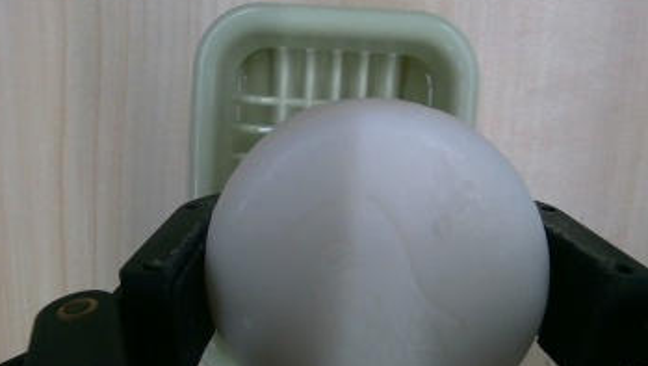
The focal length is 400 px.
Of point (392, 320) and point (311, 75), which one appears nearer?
point (392, 320)

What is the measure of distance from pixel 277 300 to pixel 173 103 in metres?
0.11

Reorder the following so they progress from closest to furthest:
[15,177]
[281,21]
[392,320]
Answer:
[392,320]
[281,21]
[15,177]

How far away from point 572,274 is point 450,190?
0.03 m

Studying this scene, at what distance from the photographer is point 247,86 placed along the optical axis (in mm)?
132

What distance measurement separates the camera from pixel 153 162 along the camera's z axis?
0.517 feet

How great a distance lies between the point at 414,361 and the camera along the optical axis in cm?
6.8

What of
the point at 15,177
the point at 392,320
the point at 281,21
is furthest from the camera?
the point at 15,177

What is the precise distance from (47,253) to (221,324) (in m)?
0.13

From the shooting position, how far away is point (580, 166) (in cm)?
14.6

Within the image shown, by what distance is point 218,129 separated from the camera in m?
0.12

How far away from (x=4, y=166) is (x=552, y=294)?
0.20 metres

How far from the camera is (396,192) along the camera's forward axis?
0.07m

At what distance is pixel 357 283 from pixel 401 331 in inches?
0.45

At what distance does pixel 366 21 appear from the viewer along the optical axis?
116 mm

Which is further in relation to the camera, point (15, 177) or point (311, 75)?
point (15, 177)

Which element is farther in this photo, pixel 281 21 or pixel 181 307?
pixel 281 21

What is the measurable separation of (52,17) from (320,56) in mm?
105

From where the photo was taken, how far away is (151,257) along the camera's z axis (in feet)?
0.23

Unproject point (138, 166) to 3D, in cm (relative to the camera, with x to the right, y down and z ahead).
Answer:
(-7.2, -0.6, 15.8)

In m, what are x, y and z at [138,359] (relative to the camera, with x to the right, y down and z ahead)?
(-0.032, 0.031, 0.069)

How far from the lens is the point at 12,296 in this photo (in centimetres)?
16.9

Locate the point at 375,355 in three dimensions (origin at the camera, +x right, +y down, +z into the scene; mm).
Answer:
(9, 30, 68)
